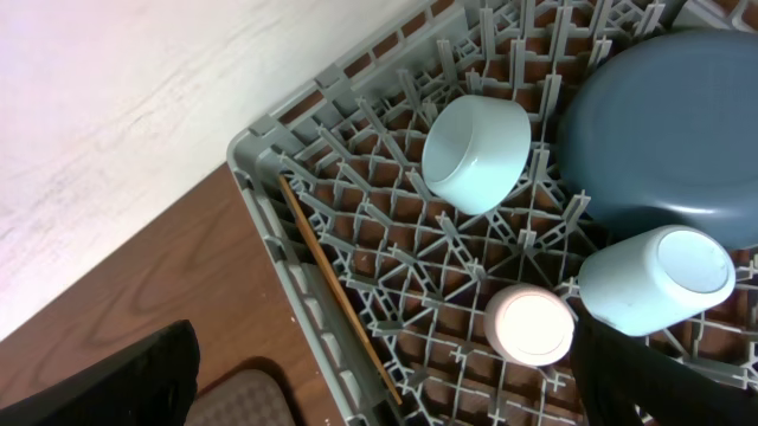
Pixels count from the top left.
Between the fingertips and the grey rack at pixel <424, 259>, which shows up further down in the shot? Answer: the fingertips
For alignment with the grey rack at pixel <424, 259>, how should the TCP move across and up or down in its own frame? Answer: right by 5.2 centimeters, down by 15.4 centimeters
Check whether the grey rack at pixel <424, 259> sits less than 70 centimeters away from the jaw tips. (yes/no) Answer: yes
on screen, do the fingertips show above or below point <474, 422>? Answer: above
